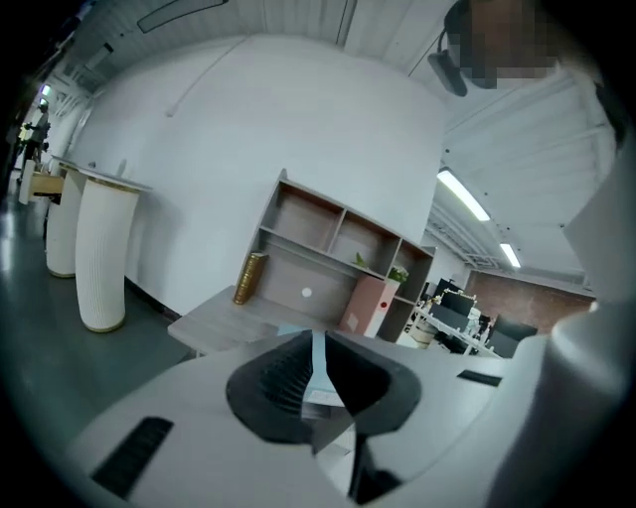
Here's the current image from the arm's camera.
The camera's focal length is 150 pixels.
Based on this photo, what's the distance between pixel (381, 263) and the pink file box at (364, 303)?
[1] 23.2 cm
[2] 11.9 cm
[3] 88.1 cm
[4] 45.2 cm
-> [1]
How far does the gold-brown book at (248, 278) lie from the point of view of this shot?
[1] 108.5 cm
[2] 210.8 cm
[3] 55.9 cm
[4] 409.5 cm
-> [3]
Pixel (442, 313) or the pink file box at (364, 303): which one is farther away from the camera?
[1] the pink file box at (364, 303)
[2] pixel (442, 313)
-> [2]
Give me the range from the camera to pixel (250, 132).
[1] 31.1 cm
[2] 14.9 cm
[3] 65.2 cm
-> [3]
